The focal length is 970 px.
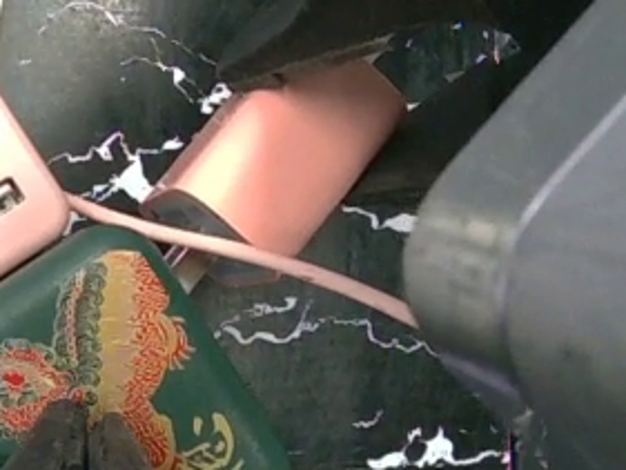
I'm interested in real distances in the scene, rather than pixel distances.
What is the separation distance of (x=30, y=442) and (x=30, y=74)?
140 mm

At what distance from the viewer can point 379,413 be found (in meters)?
0.271

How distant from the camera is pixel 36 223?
159 mm

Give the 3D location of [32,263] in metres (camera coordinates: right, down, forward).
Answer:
(-0.044, 0.004, 0.148)

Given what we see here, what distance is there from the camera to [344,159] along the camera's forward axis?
18.8 centimetres

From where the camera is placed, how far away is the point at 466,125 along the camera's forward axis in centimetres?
18.2

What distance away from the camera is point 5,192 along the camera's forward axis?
0.159 metres

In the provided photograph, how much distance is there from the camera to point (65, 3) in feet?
0.796

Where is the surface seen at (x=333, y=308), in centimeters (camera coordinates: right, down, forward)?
(0.4, 2.0, 26.8)

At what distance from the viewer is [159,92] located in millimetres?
252

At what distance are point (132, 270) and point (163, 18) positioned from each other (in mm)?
122

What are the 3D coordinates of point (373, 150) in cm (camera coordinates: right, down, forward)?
(1.0, -1.6, 19.3)

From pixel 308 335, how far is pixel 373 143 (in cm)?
8.6

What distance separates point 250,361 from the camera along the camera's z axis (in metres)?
0.256

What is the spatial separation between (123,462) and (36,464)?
1.1cm

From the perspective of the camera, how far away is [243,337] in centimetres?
25.6
